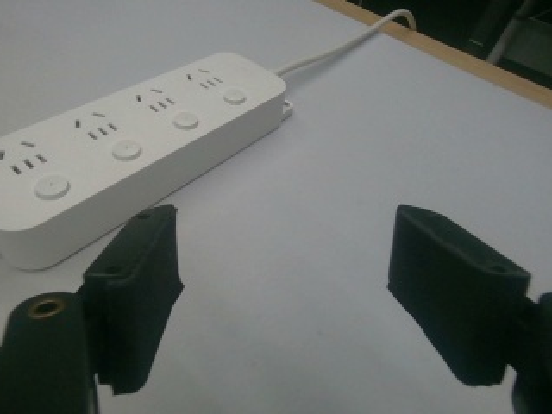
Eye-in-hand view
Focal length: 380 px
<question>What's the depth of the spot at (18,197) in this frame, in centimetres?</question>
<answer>Around 16.3 centimetres.</answer>
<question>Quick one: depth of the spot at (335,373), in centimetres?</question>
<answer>17.0 centimetres or so.</answer>
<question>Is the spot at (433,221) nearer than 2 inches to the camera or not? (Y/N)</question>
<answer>N</answer>
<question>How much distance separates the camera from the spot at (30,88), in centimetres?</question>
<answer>Maybe 26.7 centimetres.</answer>
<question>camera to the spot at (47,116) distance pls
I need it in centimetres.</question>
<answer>Depth: 25.0 centimetres.</answer>
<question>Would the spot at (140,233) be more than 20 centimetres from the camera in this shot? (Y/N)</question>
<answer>N</answer>
